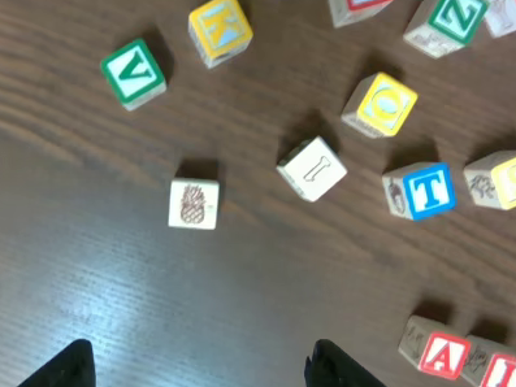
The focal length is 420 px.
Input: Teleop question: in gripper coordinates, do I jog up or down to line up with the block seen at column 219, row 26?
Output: To aim directly at the block seen at column 219, row 26, the end effector must shift, in its own frame, up.
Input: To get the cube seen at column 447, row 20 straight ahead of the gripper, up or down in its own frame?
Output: To aim directly at the cube seen at column 447, row 20, the end effector must shift, in its own frame, up.
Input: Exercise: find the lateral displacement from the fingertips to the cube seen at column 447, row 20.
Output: Roughly 15.4 centimeters right for the cube seen at column 447, row 20.
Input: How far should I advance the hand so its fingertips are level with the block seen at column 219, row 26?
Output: About 20.9 centimeters along the axis.
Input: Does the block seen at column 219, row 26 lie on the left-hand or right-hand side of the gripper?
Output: Going by the photo, right.
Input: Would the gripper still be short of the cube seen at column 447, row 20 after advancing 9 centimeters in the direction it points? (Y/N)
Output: Y
